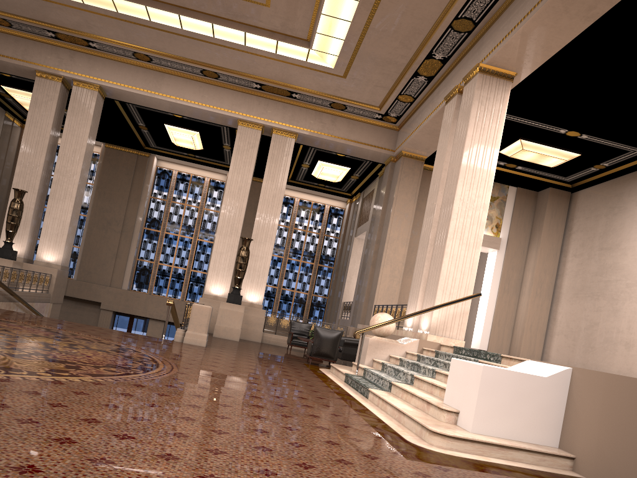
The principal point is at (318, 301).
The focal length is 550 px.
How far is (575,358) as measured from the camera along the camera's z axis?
15.2 metres

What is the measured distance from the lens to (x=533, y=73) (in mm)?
10433

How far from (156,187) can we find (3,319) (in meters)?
15.4

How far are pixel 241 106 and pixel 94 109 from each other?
13.8 ft

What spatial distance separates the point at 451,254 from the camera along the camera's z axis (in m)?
10.4

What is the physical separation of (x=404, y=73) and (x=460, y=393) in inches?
397

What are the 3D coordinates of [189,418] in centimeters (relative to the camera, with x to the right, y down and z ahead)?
(-99, 89, 420)

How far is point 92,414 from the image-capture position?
3748 millimetres

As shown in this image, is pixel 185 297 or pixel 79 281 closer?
pixel 79 281

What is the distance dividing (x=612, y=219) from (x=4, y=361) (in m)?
14.8

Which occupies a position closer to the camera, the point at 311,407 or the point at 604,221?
the point at 311,407

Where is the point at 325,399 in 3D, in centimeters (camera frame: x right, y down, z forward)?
(9, 120, 670)

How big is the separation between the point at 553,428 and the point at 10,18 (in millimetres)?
16419

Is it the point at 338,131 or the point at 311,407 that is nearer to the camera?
the point at 311,407

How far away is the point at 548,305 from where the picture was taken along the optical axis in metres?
16.8

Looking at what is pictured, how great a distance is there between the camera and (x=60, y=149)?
51.1 ft

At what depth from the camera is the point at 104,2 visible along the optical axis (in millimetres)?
12862

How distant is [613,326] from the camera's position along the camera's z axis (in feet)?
45.7

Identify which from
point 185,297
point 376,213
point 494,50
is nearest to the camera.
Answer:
point 494,50

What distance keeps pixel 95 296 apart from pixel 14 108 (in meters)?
7.49

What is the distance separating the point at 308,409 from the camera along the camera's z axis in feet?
18.7

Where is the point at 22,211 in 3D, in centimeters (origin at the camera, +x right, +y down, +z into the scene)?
(-768, -235, 1420)

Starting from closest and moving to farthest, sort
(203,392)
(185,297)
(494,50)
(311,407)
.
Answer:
(203,392) < (311,407) < (494,50) < (185,297)
